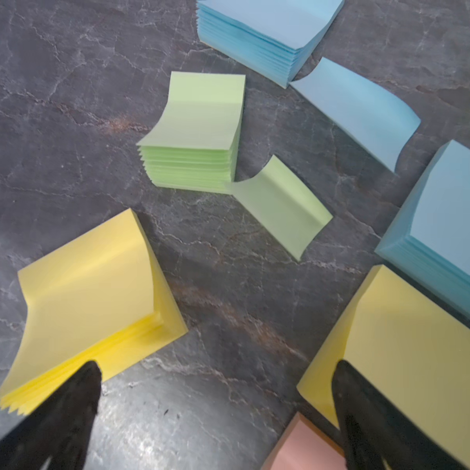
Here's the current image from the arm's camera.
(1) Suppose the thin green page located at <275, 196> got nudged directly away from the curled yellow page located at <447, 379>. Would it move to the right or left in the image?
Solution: left
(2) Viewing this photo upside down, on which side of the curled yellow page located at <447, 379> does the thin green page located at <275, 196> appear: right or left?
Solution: right
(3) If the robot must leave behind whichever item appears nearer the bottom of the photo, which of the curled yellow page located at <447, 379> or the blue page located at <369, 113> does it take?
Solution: the blue page
